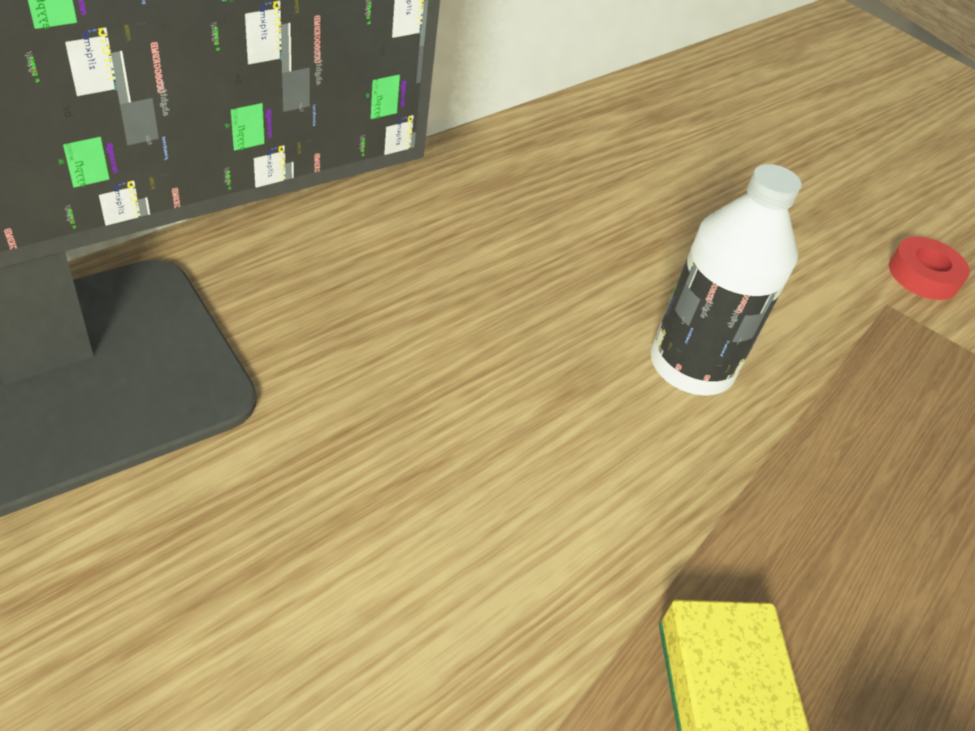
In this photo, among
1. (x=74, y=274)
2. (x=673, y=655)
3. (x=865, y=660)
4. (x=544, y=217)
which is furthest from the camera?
(x=544, y=217)

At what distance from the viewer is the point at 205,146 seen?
0.52m

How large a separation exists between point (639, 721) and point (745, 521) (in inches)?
6.33

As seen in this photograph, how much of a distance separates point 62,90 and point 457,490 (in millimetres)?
317

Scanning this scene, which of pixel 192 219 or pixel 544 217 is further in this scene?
pixel 544 217

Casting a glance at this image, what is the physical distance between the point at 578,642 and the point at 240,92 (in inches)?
14.47

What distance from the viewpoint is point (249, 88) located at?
50.6cm

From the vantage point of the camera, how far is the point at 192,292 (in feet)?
2.10

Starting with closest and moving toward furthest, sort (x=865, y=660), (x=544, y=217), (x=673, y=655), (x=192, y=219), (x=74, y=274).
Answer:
(x=673, y=655)
(x=865, y=660)
(x=74, y=274)
(x=192, y=219)
(x=544, y=217)

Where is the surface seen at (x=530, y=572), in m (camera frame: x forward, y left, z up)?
(0.539, -0.026, -0.125)

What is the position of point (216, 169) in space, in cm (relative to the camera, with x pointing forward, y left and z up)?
(53.1, 16.1, 11.7)

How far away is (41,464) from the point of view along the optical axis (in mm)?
529

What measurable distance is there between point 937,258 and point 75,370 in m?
0.71

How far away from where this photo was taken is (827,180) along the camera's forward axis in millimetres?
878

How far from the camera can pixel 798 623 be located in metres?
0.54

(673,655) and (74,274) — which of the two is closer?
(673,655)

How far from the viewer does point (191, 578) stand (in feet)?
1.66

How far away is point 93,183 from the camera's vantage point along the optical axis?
0.49 m

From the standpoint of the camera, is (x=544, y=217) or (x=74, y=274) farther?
(x=544, y=217)

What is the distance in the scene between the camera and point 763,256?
568mm

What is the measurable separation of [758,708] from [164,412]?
1.283 feet

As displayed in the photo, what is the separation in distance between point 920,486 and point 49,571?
56.4cm

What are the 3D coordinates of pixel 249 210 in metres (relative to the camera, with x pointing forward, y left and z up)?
(0.726, 0.194, 0.126)
